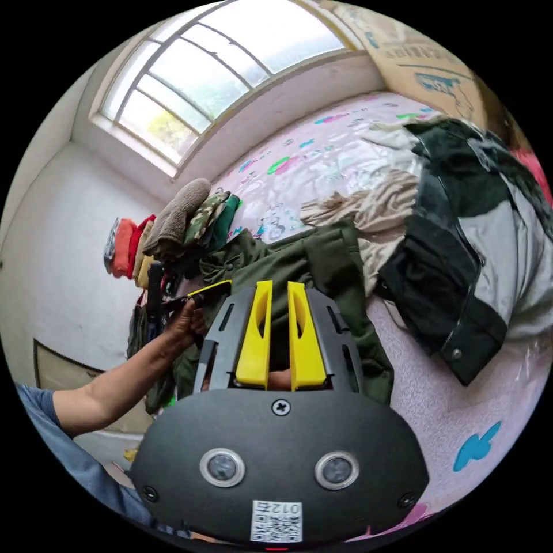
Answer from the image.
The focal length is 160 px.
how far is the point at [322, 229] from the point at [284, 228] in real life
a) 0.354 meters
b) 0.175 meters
b)
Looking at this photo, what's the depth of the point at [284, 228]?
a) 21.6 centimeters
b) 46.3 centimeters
b)
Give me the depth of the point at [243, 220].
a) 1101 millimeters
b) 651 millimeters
b)
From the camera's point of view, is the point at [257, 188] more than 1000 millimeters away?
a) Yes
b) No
b)
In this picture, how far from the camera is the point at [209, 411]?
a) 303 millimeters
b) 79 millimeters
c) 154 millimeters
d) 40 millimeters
d)
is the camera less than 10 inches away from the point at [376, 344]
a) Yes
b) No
a)
